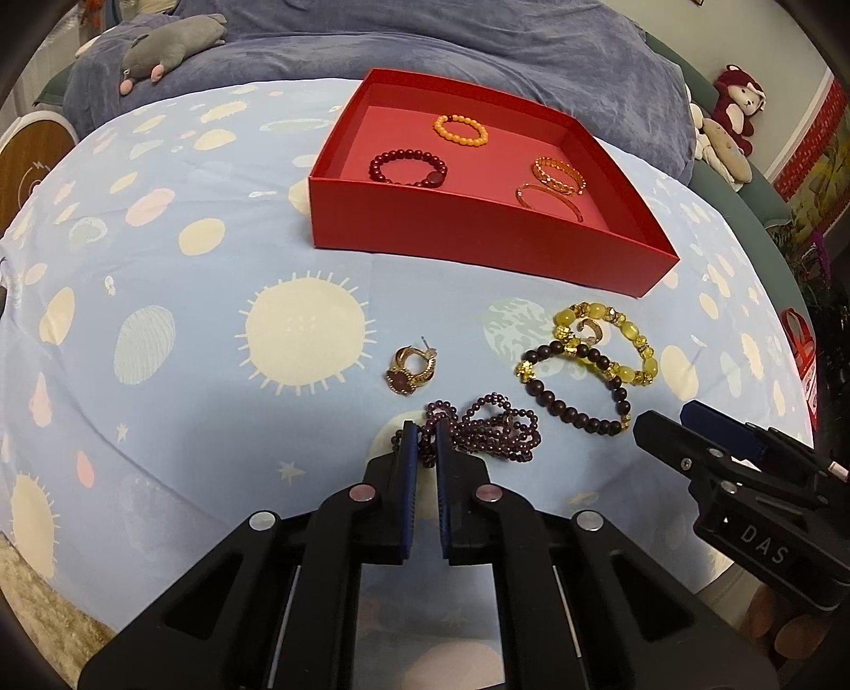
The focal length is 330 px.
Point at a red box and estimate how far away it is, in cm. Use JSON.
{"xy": [473, 219], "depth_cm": 16.0}
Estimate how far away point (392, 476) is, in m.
0.09
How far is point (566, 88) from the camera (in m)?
0.73
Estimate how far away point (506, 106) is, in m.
0.29
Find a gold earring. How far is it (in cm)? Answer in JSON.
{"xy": [402, 381], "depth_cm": 14.5}
